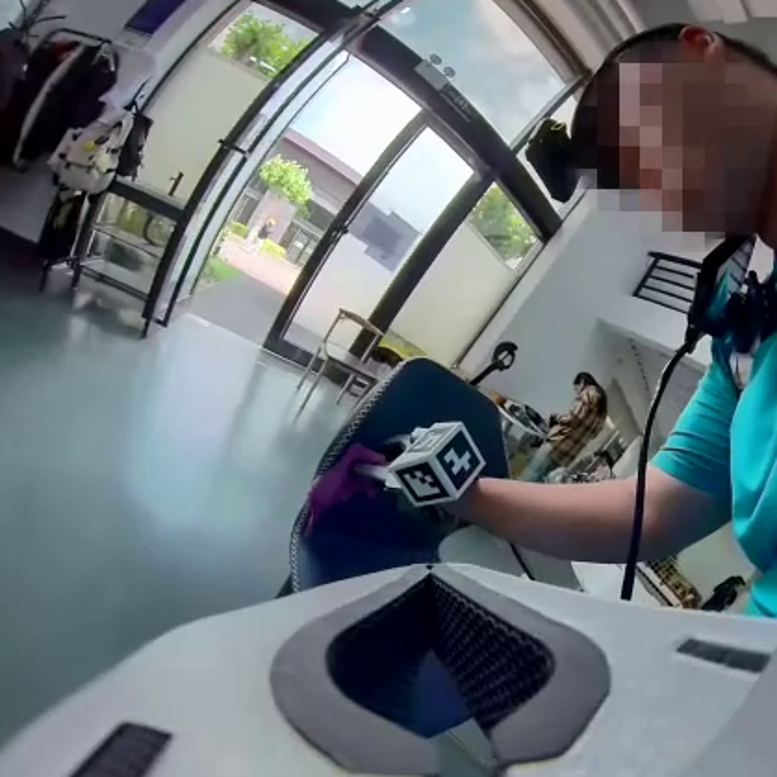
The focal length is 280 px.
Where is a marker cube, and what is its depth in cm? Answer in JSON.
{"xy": [438, 470], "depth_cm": 30.9}
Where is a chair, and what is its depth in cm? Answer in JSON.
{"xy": [377, 542], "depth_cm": 58.6}
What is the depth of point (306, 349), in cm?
234.8
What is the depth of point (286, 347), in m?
2.27
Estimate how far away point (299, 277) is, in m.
2.00
